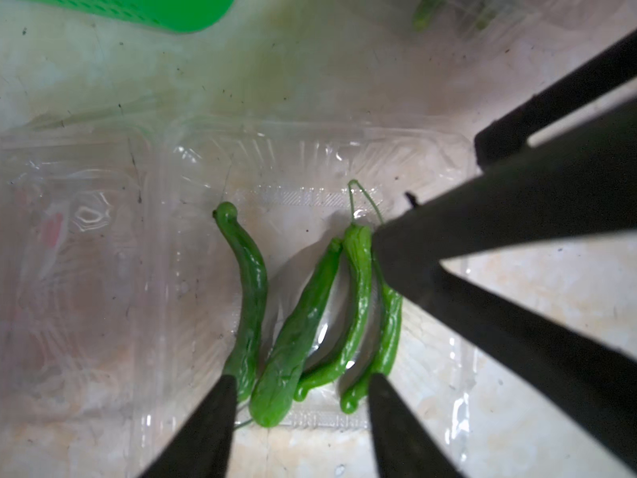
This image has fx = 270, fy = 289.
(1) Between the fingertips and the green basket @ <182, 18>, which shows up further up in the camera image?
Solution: the green basket @ <182, 18>
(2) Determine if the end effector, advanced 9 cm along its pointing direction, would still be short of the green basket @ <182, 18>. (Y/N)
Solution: Y
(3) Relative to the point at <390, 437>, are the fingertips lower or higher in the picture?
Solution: higher
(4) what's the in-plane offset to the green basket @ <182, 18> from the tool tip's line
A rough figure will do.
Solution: left: 6 cm / up: 12 cm
